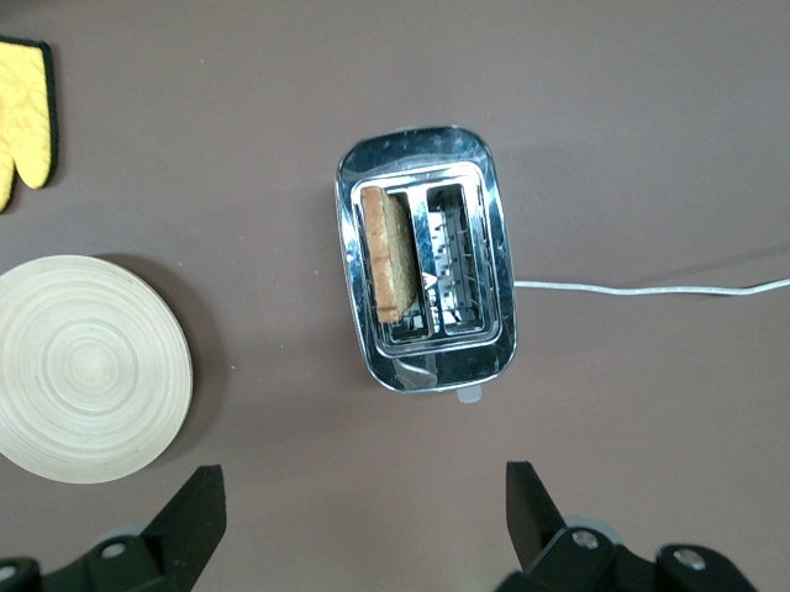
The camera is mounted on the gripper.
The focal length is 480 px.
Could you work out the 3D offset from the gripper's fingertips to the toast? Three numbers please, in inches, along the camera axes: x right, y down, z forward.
(0.1, -3.6, 7.6)
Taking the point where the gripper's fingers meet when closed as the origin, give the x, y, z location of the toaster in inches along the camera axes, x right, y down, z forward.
(1.5, -3.8, 11.3)
